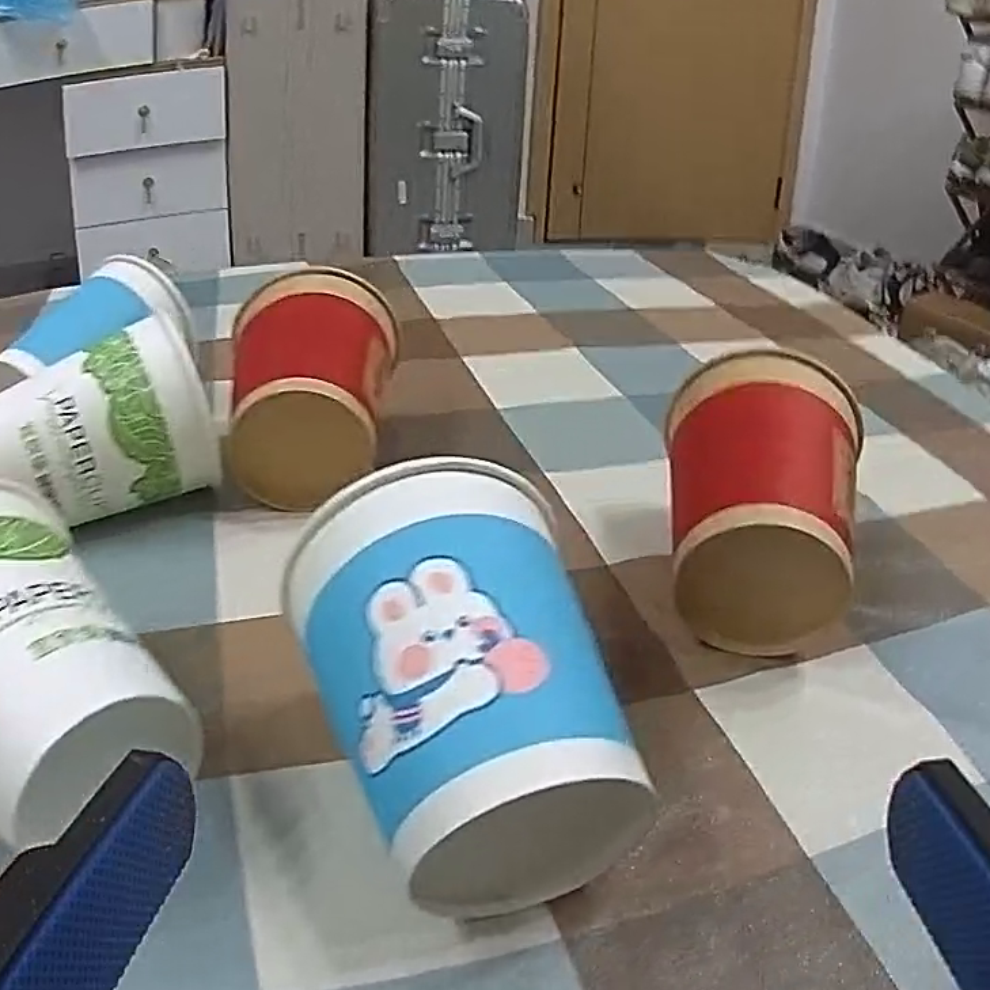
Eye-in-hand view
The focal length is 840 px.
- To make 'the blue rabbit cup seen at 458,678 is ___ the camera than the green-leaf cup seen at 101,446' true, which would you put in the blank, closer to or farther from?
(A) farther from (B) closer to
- B
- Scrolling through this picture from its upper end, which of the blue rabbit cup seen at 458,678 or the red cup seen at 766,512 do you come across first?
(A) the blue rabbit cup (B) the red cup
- B
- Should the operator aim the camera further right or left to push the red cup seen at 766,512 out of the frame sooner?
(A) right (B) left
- B
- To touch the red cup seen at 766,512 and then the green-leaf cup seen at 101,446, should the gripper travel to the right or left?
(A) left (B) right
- A
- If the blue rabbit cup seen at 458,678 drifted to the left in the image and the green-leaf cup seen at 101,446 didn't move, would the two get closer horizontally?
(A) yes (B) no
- A
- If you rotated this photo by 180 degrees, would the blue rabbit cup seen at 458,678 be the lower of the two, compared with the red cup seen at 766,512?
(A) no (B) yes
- A
